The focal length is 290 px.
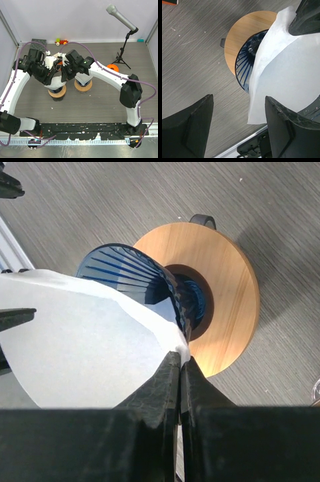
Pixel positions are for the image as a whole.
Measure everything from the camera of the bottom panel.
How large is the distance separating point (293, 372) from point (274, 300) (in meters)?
0.073

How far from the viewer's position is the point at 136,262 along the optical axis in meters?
0.185

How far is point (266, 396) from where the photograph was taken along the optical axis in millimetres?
290

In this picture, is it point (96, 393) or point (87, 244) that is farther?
point (87, 244)

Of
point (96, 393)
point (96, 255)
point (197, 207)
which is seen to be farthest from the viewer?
point (197, 207)

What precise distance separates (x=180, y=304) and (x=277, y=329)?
0.152 metres

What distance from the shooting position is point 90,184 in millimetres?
368

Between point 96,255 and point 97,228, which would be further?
point 97,228

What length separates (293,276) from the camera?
10.10 inches

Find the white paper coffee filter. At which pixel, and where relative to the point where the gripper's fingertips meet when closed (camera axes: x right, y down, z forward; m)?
(80, 341), offset (-0.052, -0.009, 0.008)

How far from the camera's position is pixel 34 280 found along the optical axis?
0.528 feet

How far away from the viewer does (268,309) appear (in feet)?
0.898

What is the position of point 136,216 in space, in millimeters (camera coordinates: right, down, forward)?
(-26, -122, 339)

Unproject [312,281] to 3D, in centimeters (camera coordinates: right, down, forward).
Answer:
(13.8, -3.7, 24.8)

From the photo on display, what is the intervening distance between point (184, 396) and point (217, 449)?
61 millimetres

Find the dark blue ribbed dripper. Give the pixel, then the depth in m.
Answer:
(134, 272), 0.199 m

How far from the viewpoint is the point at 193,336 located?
0.707ft

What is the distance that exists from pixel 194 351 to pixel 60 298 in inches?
4.19

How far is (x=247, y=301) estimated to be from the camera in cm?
19.0
